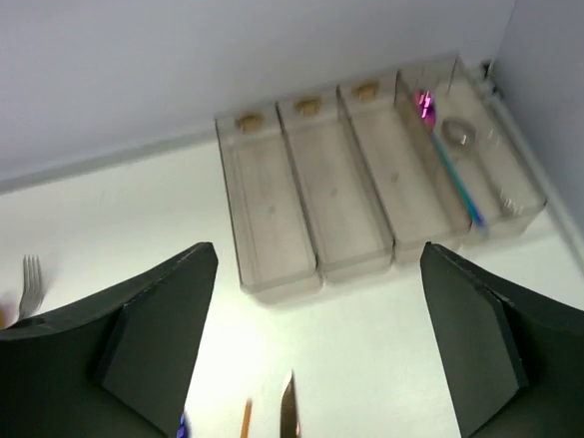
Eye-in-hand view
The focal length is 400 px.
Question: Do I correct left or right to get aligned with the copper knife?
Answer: left

